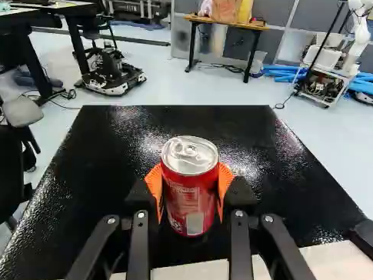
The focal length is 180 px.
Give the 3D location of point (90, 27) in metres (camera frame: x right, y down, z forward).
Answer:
(-1.252, -1.480, 2.413)

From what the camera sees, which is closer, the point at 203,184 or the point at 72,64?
the point at 203,184

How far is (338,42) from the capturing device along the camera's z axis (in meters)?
2.19

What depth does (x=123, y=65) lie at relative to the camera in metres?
2.27

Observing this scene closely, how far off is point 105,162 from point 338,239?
0.34 meters

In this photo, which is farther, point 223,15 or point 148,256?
point 223,15

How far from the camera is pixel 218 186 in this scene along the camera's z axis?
16.5cm

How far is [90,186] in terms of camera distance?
26.3 centimetres

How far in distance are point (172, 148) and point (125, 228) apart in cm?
7.7

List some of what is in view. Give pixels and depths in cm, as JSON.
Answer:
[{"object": "red can", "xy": [189, 198], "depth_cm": 17.1}]

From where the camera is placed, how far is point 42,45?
3198mm

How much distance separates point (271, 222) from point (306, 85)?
2.82 metres

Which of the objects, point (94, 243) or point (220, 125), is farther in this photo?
point (220, 125)

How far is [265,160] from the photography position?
0.33 metres

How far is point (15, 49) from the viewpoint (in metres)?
2.36

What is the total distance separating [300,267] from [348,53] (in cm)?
287.5

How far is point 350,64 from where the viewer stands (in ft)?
6.79

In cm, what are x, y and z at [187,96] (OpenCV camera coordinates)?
(0.8, -52.3, 221.1)
